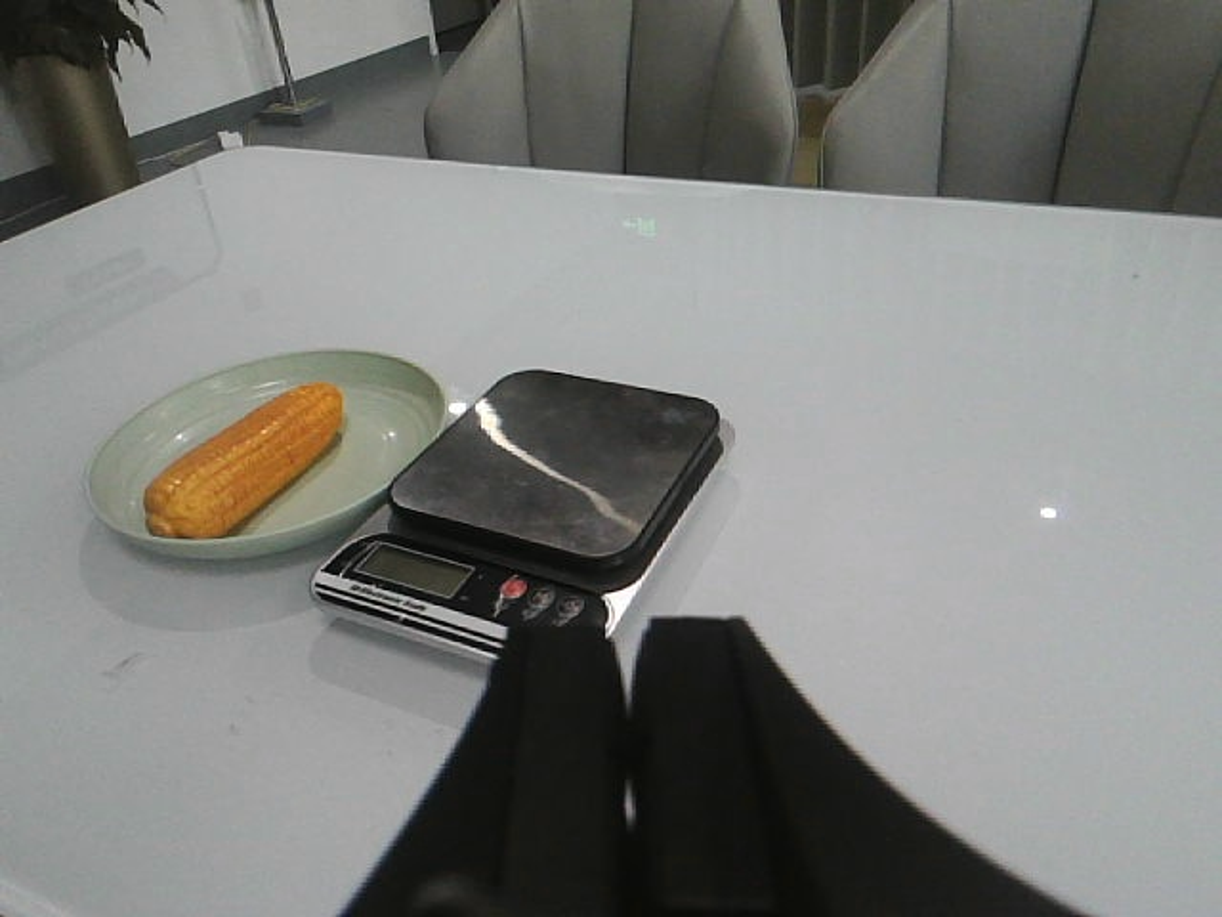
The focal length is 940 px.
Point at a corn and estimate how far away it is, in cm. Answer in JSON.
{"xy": [231, 476], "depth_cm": 48.8}
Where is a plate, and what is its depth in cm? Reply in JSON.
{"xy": [392, 400], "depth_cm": 59.3}
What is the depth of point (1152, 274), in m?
0.692
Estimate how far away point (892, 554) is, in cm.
45.7
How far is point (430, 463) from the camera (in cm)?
48.2
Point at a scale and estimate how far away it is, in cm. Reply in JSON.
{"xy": [537, 514], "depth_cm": 44.0}
